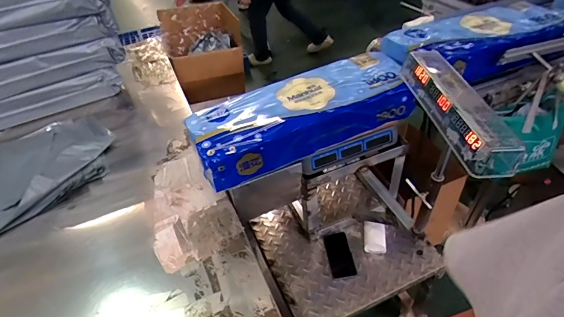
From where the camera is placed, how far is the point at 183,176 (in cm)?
105.5

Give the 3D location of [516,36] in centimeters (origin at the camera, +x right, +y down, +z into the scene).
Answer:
(70.0, -36.5, 105.9)

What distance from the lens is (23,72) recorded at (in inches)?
48.45

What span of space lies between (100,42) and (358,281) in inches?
47.48

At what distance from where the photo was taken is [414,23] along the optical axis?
1.224 meters

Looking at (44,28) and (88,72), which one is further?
(88,72)

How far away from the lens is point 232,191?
0.947 m

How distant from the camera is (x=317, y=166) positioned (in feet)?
3.305

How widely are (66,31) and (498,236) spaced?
1.369 metres

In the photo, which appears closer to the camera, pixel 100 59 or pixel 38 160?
pixel 38 160

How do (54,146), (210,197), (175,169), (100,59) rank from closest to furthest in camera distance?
(210,197)
(175,169)
(54,146)
(100,59)

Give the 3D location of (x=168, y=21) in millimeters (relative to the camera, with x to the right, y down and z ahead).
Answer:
(-553, -670, 1733)

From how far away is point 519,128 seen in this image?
1.108m

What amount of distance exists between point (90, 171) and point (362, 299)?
904mm

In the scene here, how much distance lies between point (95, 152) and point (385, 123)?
0.904m

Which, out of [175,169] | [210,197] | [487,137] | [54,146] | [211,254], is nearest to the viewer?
[487,137]

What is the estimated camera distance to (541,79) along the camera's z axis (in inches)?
41.21

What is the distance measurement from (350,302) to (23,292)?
87.2cm

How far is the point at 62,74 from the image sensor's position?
128.0 cm

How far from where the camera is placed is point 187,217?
0.935 metres

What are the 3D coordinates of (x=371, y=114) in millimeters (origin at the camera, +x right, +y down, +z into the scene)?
(242, -119, 957)

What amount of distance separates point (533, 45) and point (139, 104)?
1545 mm

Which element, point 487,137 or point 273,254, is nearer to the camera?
point 487,137
